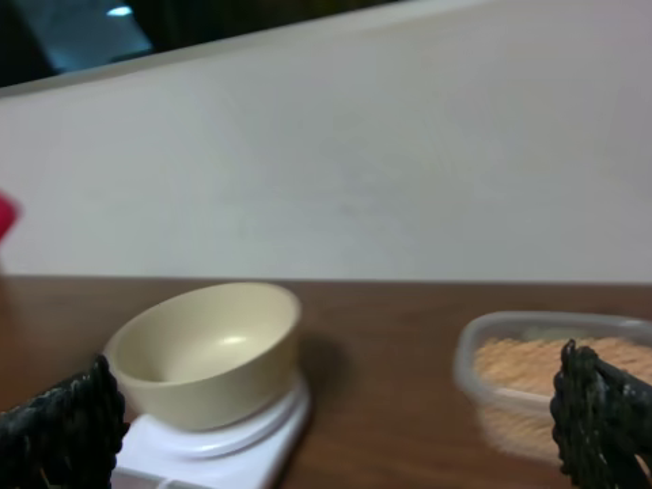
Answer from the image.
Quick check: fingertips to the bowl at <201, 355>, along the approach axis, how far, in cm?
about 29.7 cm

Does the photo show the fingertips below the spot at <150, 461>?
no

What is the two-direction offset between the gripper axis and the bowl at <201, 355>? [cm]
left: 13.5 cm; down: 22.7 cm

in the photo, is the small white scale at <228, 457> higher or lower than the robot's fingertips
lower

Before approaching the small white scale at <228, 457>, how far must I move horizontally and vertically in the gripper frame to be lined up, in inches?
left: 3.2 in; down: 9.1 in

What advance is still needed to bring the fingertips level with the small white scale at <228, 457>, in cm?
about 17.6 cm

